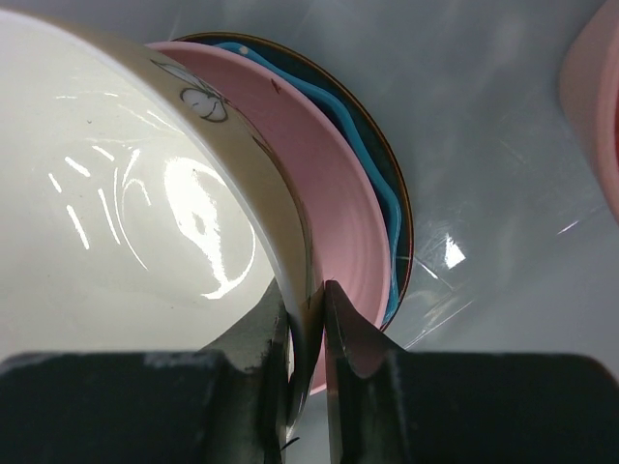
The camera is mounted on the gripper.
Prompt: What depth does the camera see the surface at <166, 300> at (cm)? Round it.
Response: about 19 cm

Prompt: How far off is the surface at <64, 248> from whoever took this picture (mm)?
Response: about 184 mm

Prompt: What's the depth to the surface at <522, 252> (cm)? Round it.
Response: about 20 cm

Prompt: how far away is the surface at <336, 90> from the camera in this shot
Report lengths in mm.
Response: about 172 mm

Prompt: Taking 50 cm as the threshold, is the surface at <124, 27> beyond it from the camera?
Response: no

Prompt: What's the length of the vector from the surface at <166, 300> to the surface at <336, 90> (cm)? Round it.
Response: about 13 cm

